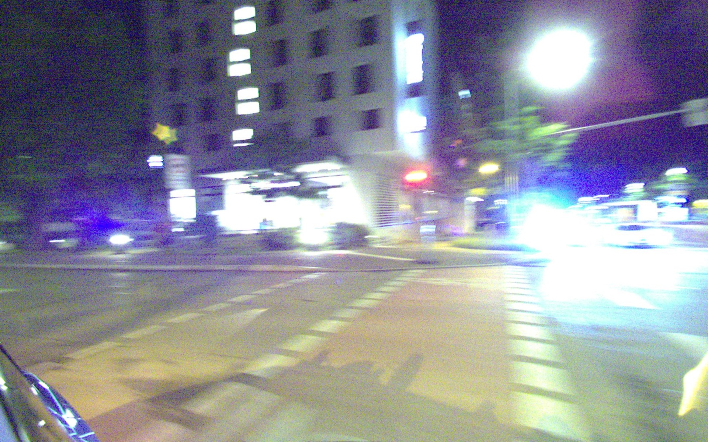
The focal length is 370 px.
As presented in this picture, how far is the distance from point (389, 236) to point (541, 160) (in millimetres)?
12288

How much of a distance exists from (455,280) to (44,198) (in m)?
17.0

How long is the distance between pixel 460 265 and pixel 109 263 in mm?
11862

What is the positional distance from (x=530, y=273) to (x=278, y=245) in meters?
8.78

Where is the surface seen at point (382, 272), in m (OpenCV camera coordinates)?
(0.98, 1.46, 10.47)

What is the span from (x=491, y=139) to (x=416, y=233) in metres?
10.7

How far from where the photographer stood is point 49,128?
14.1 metres

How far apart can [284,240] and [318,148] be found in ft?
37.8

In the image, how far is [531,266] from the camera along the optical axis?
11.0 meters

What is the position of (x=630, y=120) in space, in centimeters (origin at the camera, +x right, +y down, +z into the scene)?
(1168, -400, 1524)

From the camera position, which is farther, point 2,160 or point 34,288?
point 2,160

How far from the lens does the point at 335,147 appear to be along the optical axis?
24.0 metres

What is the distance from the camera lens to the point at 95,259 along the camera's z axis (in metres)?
13.7

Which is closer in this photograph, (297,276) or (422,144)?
(297,276)

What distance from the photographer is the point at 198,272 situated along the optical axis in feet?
36.4

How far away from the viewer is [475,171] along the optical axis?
88.0 ft

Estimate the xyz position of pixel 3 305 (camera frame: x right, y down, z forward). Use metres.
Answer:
(-6.41, 1.56, 6.84)

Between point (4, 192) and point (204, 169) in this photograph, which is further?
point (204, 169)

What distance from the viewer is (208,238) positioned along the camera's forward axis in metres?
18.1

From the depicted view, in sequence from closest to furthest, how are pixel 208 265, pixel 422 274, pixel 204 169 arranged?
pixel 422 274 → pixel 208 265 → pixel 204 169

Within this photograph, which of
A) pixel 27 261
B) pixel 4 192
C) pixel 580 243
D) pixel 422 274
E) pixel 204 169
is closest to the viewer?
pixel 422 274

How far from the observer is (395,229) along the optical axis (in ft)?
92.4

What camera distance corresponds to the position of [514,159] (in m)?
24.6
